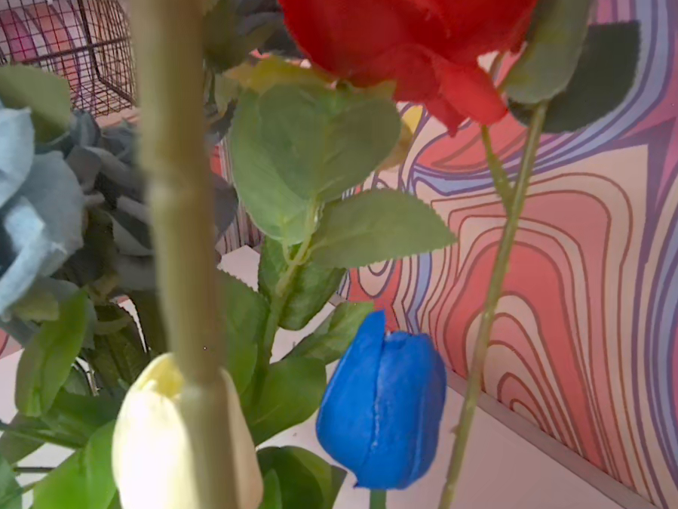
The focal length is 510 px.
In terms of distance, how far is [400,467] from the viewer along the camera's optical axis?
138 mm

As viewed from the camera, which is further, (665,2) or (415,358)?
(665,2)

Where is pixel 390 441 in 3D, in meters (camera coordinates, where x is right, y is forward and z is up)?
(0.013, 0.138, -0.048)

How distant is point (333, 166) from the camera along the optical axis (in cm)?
16.5

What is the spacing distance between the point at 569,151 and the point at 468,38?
34.6 cm

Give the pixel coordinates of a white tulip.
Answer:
(170, 462)

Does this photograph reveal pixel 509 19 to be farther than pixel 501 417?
No

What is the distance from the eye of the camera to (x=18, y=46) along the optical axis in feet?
1.669

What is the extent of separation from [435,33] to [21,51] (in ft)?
1.792

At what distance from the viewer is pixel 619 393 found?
1.557 feet

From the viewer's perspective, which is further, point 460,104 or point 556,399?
point 556,399

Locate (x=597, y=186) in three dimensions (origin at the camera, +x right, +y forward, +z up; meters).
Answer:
(0.195, 0.445, 0.047)

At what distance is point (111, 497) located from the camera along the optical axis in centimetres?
12.1

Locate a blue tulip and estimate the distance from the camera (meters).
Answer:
[381,399], 0.140 meters

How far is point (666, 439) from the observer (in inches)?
17.93

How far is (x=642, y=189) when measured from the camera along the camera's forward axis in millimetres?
423

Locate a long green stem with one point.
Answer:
(178,179)

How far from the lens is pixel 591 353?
1.588 feet

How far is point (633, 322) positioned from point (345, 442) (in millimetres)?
385

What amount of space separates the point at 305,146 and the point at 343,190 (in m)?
0.021
